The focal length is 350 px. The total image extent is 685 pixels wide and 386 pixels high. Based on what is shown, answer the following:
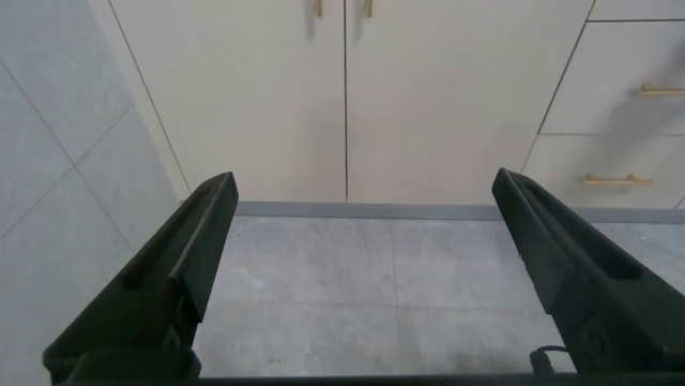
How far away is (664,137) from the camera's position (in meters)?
0.718

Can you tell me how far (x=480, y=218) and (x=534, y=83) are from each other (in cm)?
42.7

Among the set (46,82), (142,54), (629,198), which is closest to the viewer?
(46,82)

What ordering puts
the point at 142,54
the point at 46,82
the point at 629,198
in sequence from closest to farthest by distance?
1. the point at 46,82
2. the point at 142,54
3. the point at 629,198

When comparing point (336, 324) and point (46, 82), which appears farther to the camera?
point (336, 324)

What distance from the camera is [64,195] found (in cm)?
54.8

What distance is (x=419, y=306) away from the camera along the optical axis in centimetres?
79.0

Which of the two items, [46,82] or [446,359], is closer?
[46,82]

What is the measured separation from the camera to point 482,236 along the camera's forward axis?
3.091 feet

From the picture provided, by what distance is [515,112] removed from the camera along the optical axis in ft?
2.271

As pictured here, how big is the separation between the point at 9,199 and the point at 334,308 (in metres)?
0.595

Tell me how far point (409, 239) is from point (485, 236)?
20.8 centimetres

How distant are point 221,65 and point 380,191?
45.4 cm

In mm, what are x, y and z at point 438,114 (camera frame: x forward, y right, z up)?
(707, 198, 172)

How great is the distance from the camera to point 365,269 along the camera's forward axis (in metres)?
0.868

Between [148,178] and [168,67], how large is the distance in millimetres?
255

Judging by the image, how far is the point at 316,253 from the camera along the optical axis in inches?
35.68

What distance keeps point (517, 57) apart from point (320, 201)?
536 millimetres

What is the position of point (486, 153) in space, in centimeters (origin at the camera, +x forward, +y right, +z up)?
(77.0, 32.4, 10.0)

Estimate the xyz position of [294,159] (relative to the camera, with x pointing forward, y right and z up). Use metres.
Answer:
(0.810, -0.107, 0.092)

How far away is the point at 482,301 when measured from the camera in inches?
31.30

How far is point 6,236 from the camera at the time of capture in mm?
460
